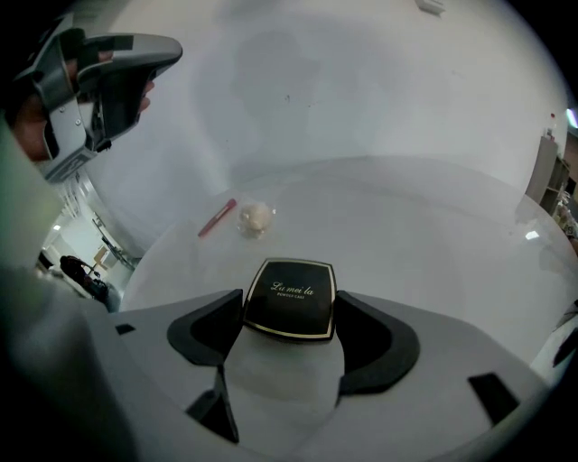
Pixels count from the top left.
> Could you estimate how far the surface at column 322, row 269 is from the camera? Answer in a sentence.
It's 11.6 cm away.
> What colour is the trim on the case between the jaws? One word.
Gold
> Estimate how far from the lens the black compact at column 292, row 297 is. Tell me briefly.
10.0 cm, roughly.
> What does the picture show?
A wide-angle gripper view shows a dark, gold-trimmed case between the jaws on a white surface, with a red stick-like object and a pale wrapped item behind it and another gripper held at the upper left.
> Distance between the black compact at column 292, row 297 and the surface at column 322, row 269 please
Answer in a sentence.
They're about 3.6 cm apart.
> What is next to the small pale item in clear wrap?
A thin red stick-like object
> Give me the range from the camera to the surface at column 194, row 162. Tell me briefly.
47.8 cm, roughly.
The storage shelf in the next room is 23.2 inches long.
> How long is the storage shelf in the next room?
The storage shelf in the next room is 23.2 inches long.
